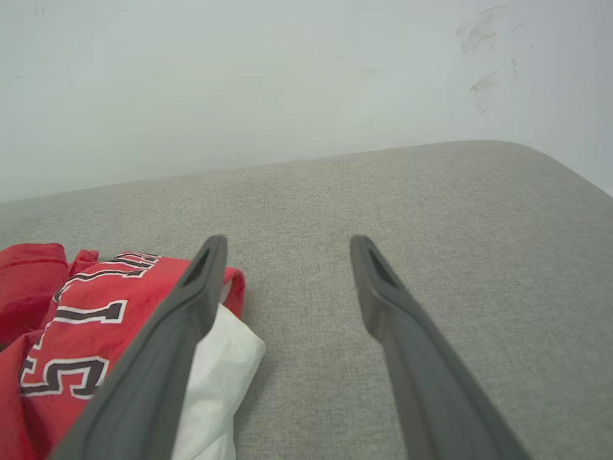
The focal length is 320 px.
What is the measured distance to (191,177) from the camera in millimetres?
447

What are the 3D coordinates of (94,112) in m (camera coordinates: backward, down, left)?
(-0.568, -0.231, 0.415)

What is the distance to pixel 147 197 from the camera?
1.308 feet

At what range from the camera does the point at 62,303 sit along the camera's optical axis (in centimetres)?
16.1

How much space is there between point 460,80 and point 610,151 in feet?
1.343

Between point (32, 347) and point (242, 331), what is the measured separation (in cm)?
11.5

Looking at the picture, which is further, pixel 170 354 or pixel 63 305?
pixel 63 305

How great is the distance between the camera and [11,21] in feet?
1.534

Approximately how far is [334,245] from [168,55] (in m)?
0.481

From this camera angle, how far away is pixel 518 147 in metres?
0.443

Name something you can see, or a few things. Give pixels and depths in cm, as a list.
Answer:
- garment (87,319): 15.6 cm

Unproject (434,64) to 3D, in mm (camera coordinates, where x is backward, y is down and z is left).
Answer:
(-562, -297, -228)

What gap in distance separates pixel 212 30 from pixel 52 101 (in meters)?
0.347

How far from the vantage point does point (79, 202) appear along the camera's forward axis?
40.9cm

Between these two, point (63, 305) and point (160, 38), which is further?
point (160, 38)

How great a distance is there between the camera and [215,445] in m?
0.160

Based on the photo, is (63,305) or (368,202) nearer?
(63,305)

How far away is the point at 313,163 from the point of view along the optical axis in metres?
0.445
